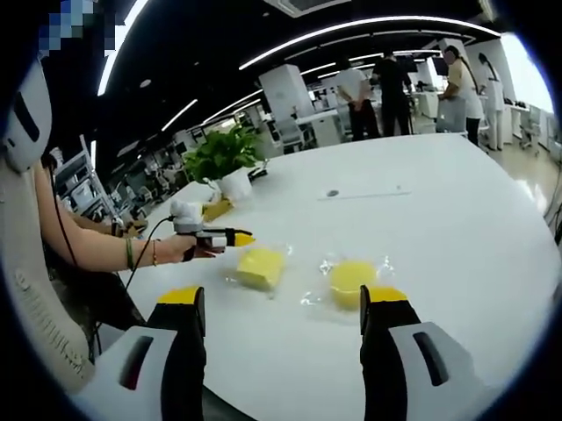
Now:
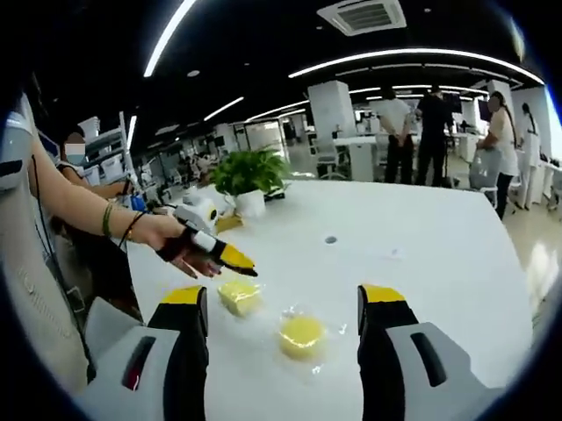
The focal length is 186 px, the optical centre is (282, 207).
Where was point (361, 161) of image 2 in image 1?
[326, 135]
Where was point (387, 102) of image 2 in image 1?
[342, 73]
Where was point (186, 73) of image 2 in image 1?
[139, 84]
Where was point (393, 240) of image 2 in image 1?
[392, 179]
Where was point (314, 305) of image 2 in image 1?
[347, 250]
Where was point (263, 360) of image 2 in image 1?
[322, 325]
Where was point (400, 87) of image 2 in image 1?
[351, 59]
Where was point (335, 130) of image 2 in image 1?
[293, 112]
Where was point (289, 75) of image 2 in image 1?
[239, 67]
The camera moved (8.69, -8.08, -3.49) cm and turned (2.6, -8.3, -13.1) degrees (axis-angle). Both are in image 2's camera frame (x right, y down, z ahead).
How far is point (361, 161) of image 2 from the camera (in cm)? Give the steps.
In image 1: (326, 135)
Lens distortion: too large to triangulate
Estimated depth ≈ 298.8 cm
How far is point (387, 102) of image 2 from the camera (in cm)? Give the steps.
In image 1: (342, 73)
Lens distortion: too large to triangulate
Estimated depth ≈ 187.7 cm
